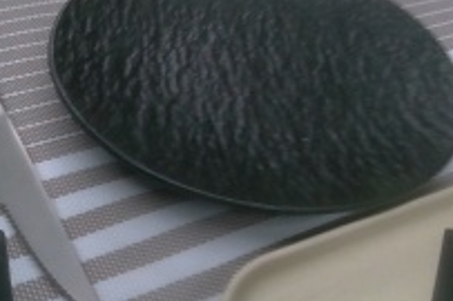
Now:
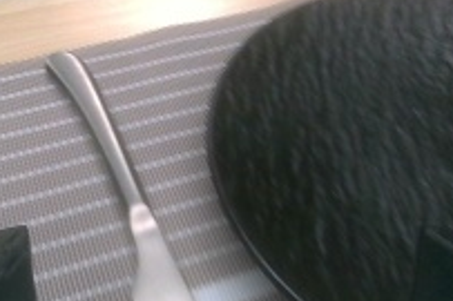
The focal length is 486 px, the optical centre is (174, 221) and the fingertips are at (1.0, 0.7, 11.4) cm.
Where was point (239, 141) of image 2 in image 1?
[78, 50]
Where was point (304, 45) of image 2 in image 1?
out of view
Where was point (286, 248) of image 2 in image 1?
[109, 119]
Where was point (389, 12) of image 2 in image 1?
out of view
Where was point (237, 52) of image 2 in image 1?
out of view
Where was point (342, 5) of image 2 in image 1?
out of view
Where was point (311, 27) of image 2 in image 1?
out of view
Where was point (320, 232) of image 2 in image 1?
[141, 113]
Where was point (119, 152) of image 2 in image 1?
out of view
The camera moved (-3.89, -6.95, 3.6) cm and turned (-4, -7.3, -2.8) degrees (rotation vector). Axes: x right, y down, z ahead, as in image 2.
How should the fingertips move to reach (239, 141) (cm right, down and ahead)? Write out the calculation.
Match in image 1: (78, 50)
Lens distortion: small
Without the rotation = (78, 50) rotated by (4, 7.3, 2.8) degrees = (149, 11)
Parallax in y = 11 - 141 = -130 px
Pixels from centre = 11 - 221 = -210 px
Depth = (focal length * move down - pixels from centre * move ahead) / parallax = (486 * (-6.95) - (-210) * 3.6) / (-130) = (-3377.7 - (-756)) / (-130) = -2621.7 / (-130) = 20.2 cm
Right of the camera = (x - centre x) * depth / focal length = (239 - 174) * 20.2 / 486 = 2.7 cm
Down from the camera = (y - centre y) * depth / focal length = (141 - 221) * 20.2 / 486 = -3.3 cm
Offset = (right, down, depth) - fingertips = (2.7, -3.3, 20.2) - (1.0, 0.7, 11.4) = (1.7, -4.0, 8.8) cm
Between the fingers? no
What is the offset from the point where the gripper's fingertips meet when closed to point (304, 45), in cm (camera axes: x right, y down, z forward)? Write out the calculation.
Match in image 1: out of view, so can't triangulate
Depth ~ 23.4 cm
Right of the camera = (x - centre x) * depth / focal length = (304 - 174) * 23.4 / 486 = 6.3 cm
Down from the camera = (y - centre y) * depth / focal length = (45 - 221) * 23.4 / 486 = -8.5 cm
Offset = (right, down, depth) - fingertips = (6.3, -8.5, 23.4) - (1.0, 0.7, 11.4) = (5.3, -9.2, 12.0) cm
Between the fingers? no
